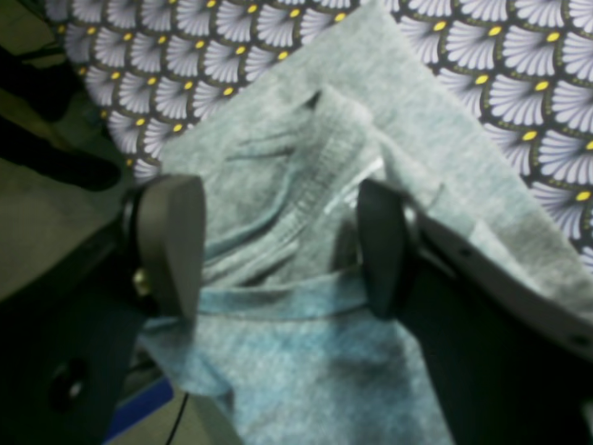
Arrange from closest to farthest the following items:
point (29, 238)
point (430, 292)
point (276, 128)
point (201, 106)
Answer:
point (430, 292) < point (276, 128) < point (201, 106) < point (29, 238)

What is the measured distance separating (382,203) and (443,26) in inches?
6.12

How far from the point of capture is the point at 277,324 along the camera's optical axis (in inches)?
5.31

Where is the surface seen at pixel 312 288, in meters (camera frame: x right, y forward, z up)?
(0.006, 0.134, -0.026)

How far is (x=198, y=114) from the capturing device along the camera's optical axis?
211 mm

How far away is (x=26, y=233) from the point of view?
1039 mm

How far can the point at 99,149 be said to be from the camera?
103.6 centimetres

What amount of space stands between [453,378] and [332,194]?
0.271 feet

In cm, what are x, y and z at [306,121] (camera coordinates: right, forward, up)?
(0.4, 15.3, 4.6)

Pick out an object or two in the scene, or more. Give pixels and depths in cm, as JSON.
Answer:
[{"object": "T-shirt", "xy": [315, 155], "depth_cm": 14.5}]

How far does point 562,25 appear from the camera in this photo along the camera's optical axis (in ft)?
0.601

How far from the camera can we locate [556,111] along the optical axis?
18.1 cm

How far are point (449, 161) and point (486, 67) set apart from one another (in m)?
0.072

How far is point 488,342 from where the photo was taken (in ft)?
0.210

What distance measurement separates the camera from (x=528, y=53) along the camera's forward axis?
0.610ft

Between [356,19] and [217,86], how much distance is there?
92mm

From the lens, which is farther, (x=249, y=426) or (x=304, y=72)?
(x=304, y=72)

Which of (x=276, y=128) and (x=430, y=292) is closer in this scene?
(x=430, y=292)
